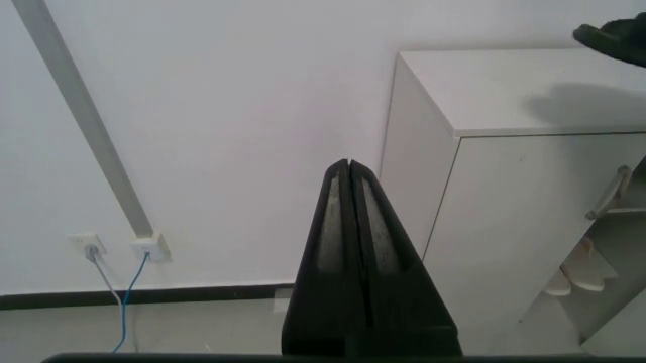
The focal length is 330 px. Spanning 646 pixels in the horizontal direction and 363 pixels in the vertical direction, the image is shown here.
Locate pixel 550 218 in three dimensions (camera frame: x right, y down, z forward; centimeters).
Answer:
(29.5, 4.2, 42.6)

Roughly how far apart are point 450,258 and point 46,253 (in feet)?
3.092

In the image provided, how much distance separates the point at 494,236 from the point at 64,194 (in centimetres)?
82.0

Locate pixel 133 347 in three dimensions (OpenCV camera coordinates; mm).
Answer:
(-497, 430, 876)

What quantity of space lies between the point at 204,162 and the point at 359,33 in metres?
0.381

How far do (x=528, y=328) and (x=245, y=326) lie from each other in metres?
0.724

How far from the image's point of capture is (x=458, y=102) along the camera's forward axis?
37.5 centimetres

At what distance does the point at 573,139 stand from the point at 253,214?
609 millimetres

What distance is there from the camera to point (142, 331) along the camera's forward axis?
3.022ft

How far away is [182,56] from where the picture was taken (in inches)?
20.93

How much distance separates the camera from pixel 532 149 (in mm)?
347

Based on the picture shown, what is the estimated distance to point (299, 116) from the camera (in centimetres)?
61.3

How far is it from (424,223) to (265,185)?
1.236ft

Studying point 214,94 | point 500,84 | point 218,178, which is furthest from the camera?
point 218,178

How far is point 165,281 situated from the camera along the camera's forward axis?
0.926 meters

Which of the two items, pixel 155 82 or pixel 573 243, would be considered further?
pixel 155 82

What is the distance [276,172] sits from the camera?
69.5 cm

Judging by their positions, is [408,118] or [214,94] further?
[214,94]

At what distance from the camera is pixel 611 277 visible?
674mm

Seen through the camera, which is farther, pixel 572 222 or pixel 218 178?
pixel 218 178

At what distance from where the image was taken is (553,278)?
645mm

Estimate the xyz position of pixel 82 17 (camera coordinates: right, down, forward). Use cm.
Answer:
(-35.3, -24.8, 48.9)

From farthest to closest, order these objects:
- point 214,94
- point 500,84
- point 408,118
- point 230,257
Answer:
point 230,257 → point 214,94 → point 408,118 → point 500,84
